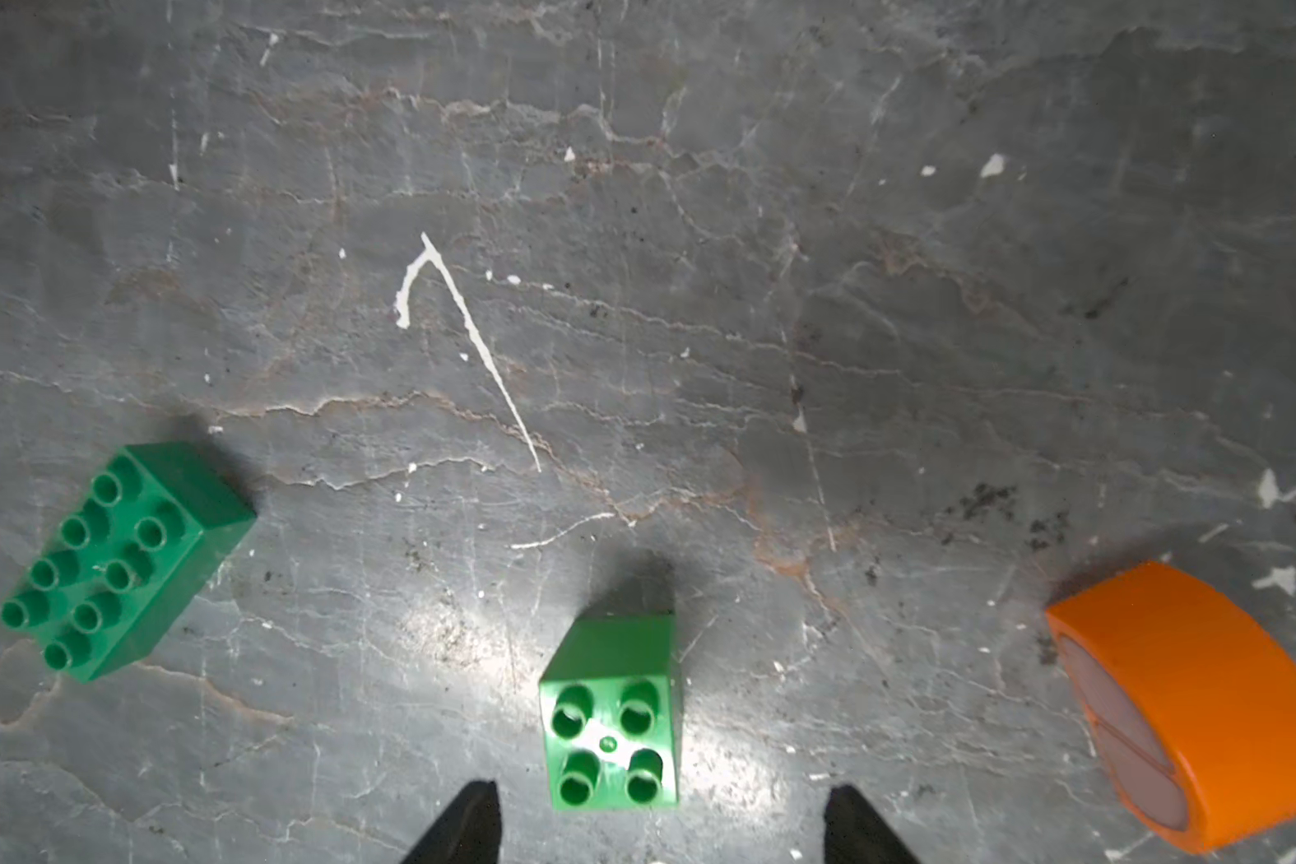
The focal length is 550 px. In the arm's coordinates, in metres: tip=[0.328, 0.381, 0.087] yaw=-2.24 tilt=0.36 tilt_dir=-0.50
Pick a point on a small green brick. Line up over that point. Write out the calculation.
Small green brick: at (609, 714)
Spot straight below the gripper: (682, 704)
Offset right in the picture ≈ -0.018 m
Offset up in the picture ≈ -0.003 m
Picture right, in the arm's axes = (cos(yaw), sin(yaw)) = (cos(-2.24), sin(-2.24)) = (-0.620, -0.784)
Picture up, in the arm's axes = (-sin(yaw), cos(yaw)) = (0.784, -0.620)
Move = offset right × picture right + offset up × picture up = -0.018 × (-0.620, -0.784) + (-0.003) × (0.784, -0.620) = (0.009, 0.016) m
New position = tip + move = (0.328, 0.381) + (0.009, 0.016) = (0.337, 0.397) m
Distance to move = √(0.009² + 0.016²) = 0.018 m
Already lined up (within 0.02 m)? 0.018 < 0.02, so yes
